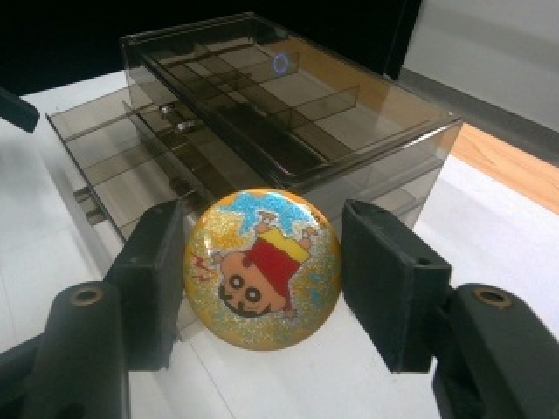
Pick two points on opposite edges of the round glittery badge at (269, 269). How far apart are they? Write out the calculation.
Actual span ~ 3.7 cm
Edge pixels: (184, 269), (339, 269)
Span in pixels = 339 - 184 = 155 px
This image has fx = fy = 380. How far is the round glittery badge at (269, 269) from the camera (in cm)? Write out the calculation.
Depth = focal length * actual span / span in pixels = 380 * 3.7 / 155 = 9.1 cm
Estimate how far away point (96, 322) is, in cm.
6.0
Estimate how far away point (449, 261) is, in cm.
27.0
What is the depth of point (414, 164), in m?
0.217
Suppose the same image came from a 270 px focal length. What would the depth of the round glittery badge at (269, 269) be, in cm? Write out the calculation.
Depth = focal length * actual span / span in pixels = 270 * 3.7 / 155 = 6.4 cm
